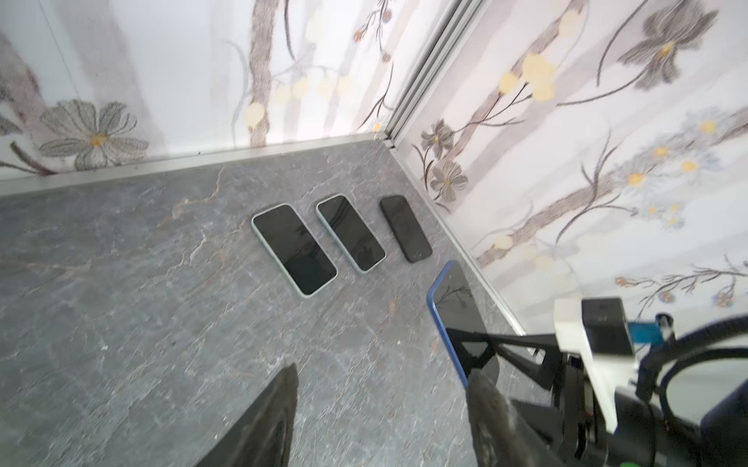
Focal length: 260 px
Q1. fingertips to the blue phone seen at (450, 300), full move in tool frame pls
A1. Move the gripper 2.6 inches right, 3.2 inches down and 5.2 inches forward.

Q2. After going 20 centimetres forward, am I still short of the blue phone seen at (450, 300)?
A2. No.

